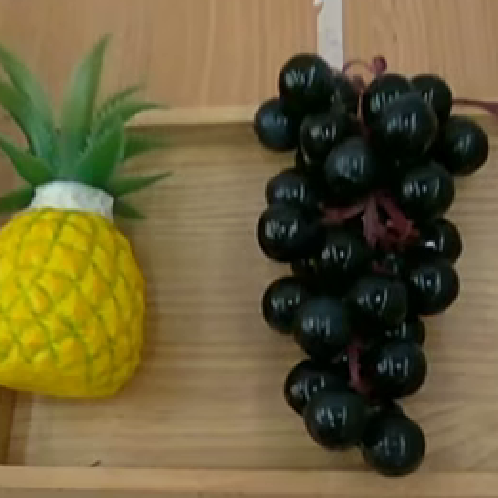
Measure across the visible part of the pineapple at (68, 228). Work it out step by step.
Physical size ≈ 12.5 cm
Edges: (57, 395), (80, 63)
Size in the image = √((80 − 57)² + (395 − 63)²) = 333 px
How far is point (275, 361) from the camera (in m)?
0.282
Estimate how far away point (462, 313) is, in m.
0.281
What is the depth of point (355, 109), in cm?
27.7
